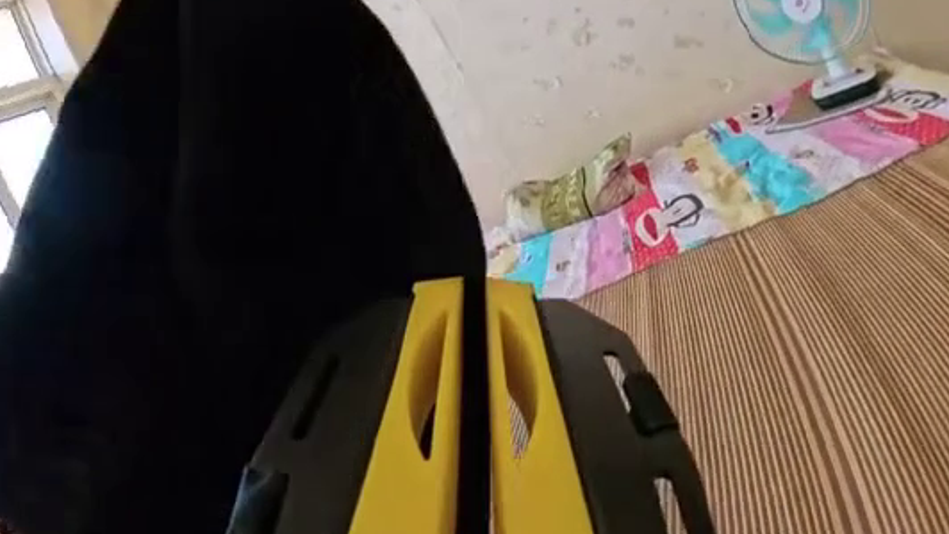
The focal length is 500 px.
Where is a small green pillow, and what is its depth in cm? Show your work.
Pixel: (598, 186)
Edge pixels: (506, 225), (629, 167)
Apparent size = sqrt((629 - 506)**2 + (225 - 167)**2) = 136 px
Physical size ~ 38.3 cm
Depth = focal length * physical size / apparent size = 500 * 38.3 / 136 = 140.8 cm
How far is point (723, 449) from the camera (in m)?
0.474
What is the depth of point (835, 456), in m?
0.378
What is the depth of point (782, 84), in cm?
120.8
